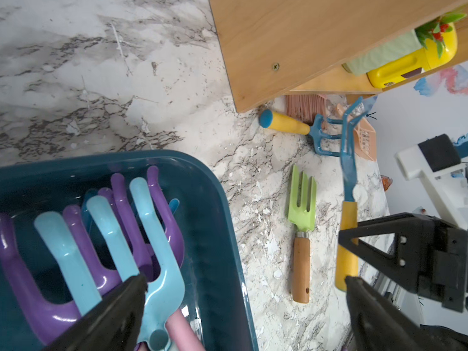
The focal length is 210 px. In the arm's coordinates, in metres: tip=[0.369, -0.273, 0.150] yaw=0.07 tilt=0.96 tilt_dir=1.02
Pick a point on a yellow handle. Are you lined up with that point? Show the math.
Yellow handle: pixel (273, 120)
Where the gripper would land, going straight down: (170, 262)
Offset right in the picture: about 0.135 m
Offset up in the picture: about 0.160 m
Picture right, in the arm's axes = (cos(yaw), sin(yaw)) = (cos(0.07), sin(0.07)) = (0.998, 0.070)
Picture up, in the arm's axes = (-sin(yaw), cos(yaw)) = (-0.070, 0.998)
Move = offset right * picture right + offset up * picture up = 0.135 * (0.998, 0.070) + 0.160 * (-0.070, 0.998) = (0.124, 0.169) m
New position = tip + move = (0.369, -0.273) + (0.124, 0.169) = (0.493, -0.104) m
Distance to move = sqrt(0.124^2 + 0.169^2) = 0.210 m
Lined up (within 0.02 m)? 0.210 >= 0.02, so no
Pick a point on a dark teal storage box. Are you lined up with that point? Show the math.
Dark teal storage box: pixel (49, 184)
Where the gripper would land, going straight down: (170, 262)
Offset right in the picture: about -0.079 m
Offset up in the picture: about 0.048 m
Picture right, in the arm's axes = (cos(yaw), sin(yaw)) = (cos(0.07), sin(0.07)) = (0.998, 0.070)
Picture up, in the arm's axes = (-sin(yaw), cos(yaw)) = (-0.070, 0.998)
Move = offset right * picture right + offset up * picture up = -0.079 * (0.998, 0.070) + 0.048 * (-0.070, 0.998) = (-0.082, 0.042) m
New position = tip + move = (0.369, -0.273) + (-0.082, 0.042) = (0.287, -0.231) m
Distance to move = sqrt((-0.082)^2 + 0.042^2) = 0.092 m
Lined up (within 0.02 m)? 0.092 >= 0.02, so no
